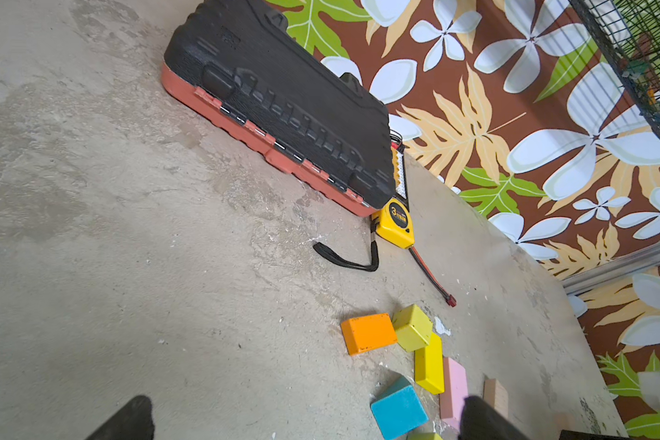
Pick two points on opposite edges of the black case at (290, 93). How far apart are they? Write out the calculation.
Actual size ≈ 25.5 cm
Endpoints: (191, 14), (393, 177)
Size in the image = √((393 − 191)² + (177 − 14)²) = 260 px
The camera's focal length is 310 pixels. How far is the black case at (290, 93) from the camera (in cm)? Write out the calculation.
Depth = focal length × actual size / size in the image = 310 × 25.5 / 260 = 30.4 cm
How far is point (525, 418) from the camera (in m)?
0.41
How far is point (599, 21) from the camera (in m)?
0.34
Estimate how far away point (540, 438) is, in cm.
40.7
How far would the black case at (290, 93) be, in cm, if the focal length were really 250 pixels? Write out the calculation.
Depth = focal length × actual size / size in the image = 250 × 25.5 / 260 = 24.5 cm
